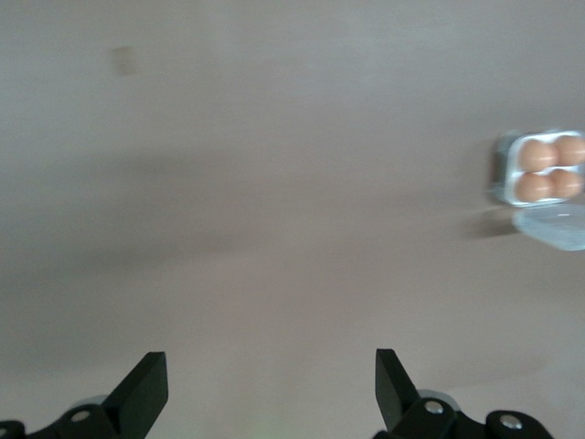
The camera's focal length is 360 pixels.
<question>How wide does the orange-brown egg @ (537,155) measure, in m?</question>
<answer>approximately 0.054 m</answer>
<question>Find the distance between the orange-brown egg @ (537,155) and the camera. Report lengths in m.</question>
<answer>approximately 0.454 m</answer>
